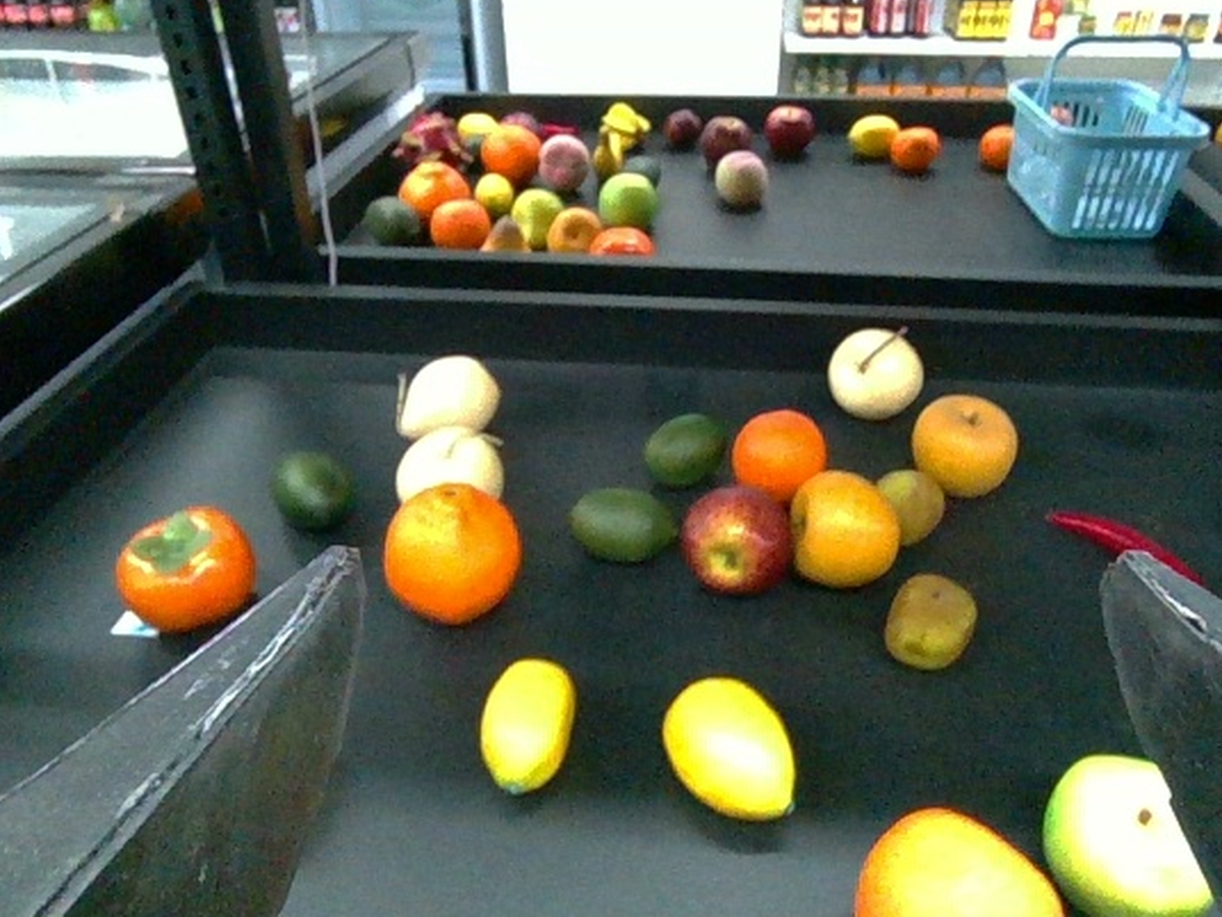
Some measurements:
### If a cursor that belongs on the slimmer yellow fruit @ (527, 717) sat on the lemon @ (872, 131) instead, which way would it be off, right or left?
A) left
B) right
B

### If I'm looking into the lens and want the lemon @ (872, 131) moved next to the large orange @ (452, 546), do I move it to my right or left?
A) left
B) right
B

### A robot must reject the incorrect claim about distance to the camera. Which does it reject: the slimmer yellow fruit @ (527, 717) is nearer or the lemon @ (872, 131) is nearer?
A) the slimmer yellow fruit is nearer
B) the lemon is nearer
B

